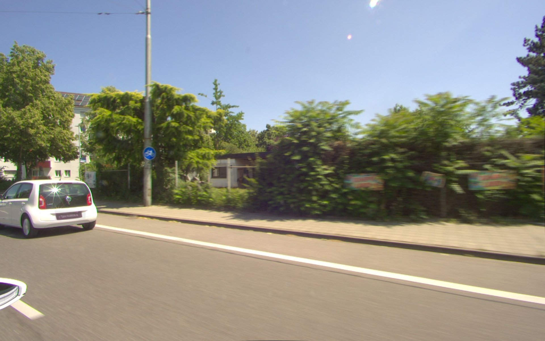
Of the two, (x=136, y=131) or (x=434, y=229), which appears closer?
(x=434, y=229)

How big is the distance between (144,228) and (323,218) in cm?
576

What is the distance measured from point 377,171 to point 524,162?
4012 millimetres

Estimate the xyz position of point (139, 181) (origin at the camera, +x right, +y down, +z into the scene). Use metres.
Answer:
(-8.52, 0.34, 17.75)

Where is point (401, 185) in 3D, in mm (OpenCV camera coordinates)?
(4002, 283, 8669)

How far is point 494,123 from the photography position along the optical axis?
8.62m

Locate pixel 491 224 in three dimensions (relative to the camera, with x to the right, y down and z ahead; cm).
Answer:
(637, 135, 811)

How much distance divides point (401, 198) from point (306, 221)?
3278 mm

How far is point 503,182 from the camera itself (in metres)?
8.25

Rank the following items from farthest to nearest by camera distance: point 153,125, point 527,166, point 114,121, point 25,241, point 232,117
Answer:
1. point 232,117
2. point 114,121
3. point 153,125
4. point 527,166
5. point 25,241

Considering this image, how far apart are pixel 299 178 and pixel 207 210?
432cm

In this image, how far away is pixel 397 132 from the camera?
9018 mm

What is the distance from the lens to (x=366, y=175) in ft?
30.5

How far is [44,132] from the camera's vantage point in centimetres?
3155

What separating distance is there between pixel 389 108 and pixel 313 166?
3491 millimetres

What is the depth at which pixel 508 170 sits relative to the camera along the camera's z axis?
325 inches

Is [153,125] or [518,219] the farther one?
[153,125]

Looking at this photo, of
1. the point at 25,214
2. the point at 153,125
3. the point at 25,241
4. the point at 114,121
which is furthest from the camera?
the point at 114,121

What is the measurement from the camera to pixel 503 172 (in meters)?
8.15

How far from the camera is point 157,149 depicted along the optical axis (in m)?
14.7

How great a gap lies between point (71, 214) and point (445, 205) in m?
10.7

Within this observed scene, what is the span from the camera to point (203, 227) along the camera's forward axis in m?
8.96

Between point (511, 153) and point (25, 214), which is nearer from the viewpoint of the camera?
point (25, 214)
